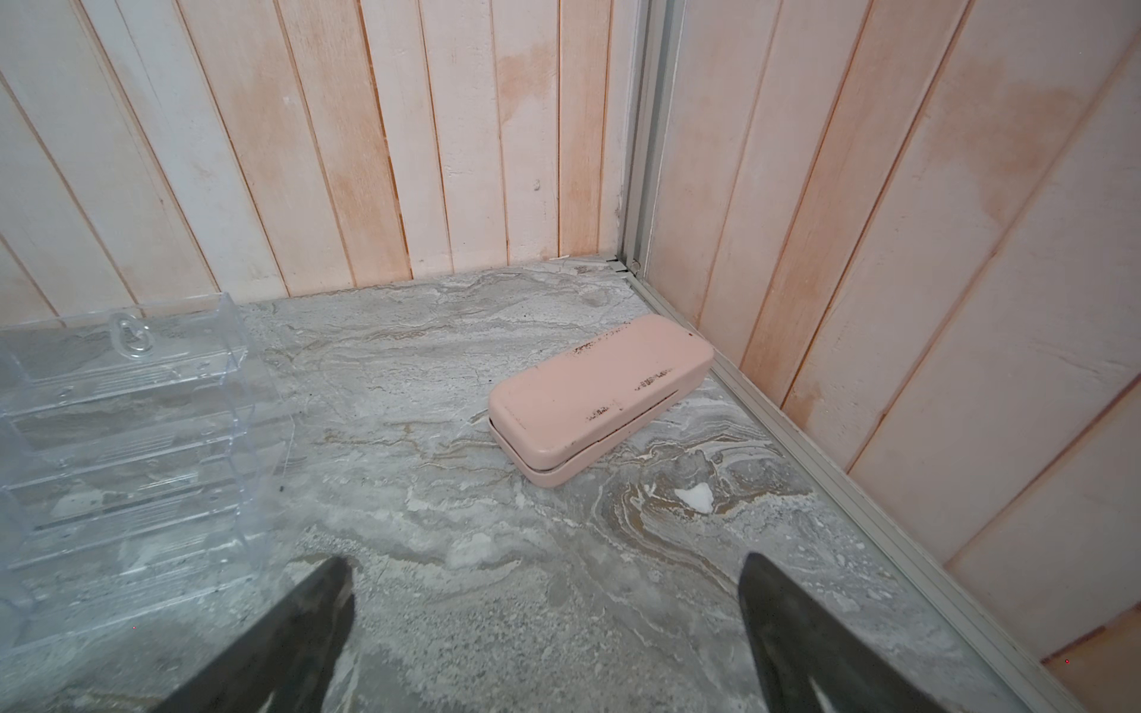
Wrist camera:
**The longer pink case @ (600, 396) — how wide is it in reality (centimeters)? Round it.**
7 cm

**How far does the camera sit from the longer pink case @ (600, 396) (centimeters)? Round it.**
27 cm

